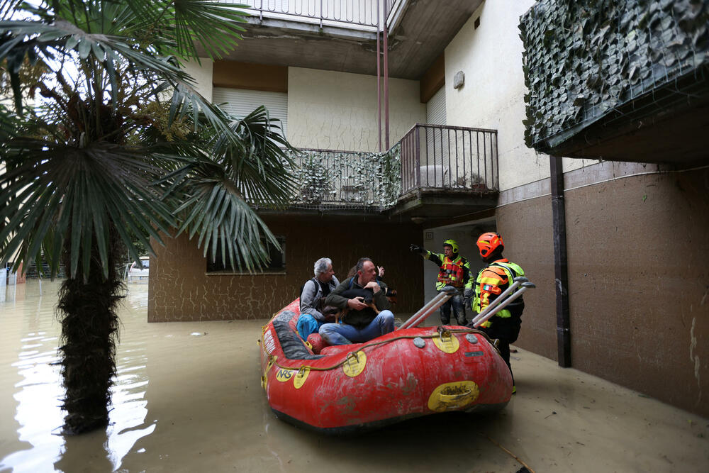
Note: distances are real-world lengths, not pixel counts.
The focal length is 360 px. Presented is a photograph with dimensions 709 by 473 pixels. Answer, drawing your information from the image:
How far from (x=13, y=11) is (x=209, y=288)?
290 inches

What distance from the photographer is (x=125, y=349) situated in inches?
238

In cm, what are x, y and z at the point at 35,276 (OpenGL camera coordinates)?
(-1946, -242, -2186)

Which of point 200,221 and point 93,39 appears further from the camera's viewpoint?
point 200,221

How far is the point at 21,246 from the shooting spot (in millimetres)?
2338

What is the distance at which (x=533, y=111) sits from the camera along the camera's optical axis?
3.23 m

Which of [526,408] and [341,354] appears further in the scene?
[526,408]

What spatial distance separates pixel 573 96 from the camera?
2748 millimetres

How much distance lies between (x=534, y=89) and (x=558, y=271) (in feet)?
8.60

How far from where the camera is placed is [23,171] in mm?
2268

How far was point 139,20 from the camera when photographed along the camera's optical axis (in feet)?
10.0

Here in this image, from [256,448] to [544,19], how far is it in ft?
14.1

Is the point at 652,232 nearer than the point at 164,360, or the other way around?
the point at 652,232

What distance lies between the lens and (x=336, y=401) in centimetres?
261

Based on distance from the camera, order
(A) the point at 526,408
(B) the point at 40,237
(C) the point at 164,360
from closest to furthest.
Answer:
(B) the point at 40,237 → (A) the point at 526,408 → (C) the point at 164,360

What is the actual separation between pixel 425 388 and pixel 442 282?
3930mm

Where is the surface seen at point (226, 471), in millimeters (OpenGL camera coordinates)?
(-902, -1659, -2529)

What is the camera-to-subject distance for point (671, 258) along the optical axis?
353 cm

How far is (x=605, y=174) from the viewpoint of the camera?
13.9 ft

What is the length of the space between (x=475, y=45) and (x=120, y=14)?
20.6ft

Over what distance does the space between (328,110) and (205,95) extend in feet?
10.1

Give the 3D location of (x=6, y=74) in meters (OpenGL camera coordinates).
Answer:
(-2.71, 1.26, -2.80)

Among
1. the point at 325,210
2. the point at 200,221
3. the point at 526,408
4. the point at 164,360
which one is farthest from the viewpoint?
the point at 325,210
